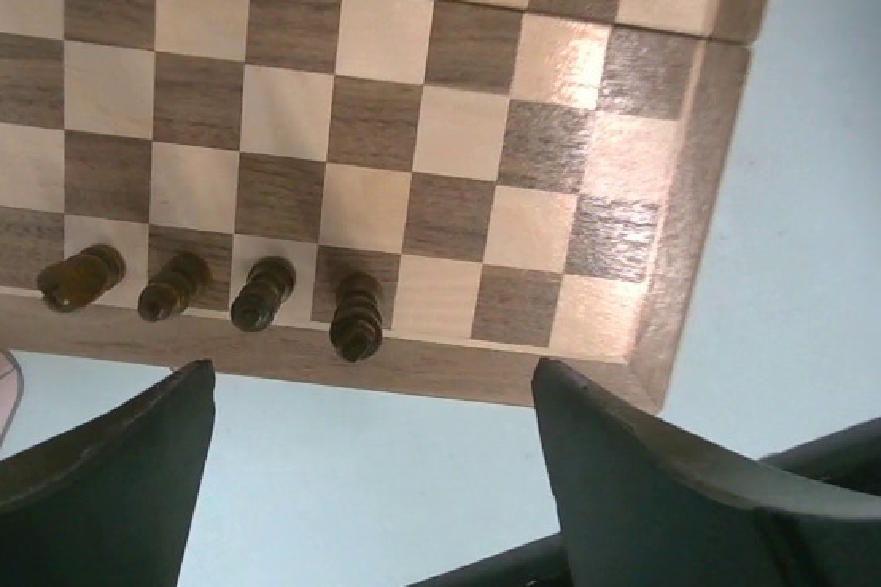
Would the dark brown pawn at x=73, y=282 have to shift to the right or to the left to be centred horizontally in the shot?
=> Right.
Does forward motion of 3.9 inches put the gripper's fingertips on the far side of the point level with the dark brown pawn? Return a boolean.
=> True
